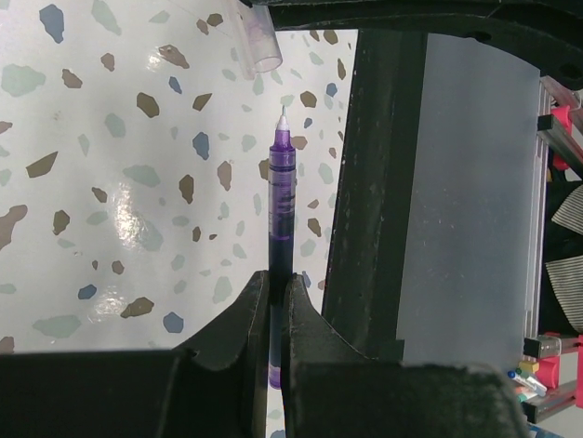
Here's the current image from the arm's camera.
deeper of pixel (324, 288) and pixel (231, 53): Pixel (324, 288)
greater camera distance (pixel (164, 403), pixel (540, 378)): Pixel (540, 378)
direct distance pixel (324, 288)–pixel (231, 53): 20.8 centimetres
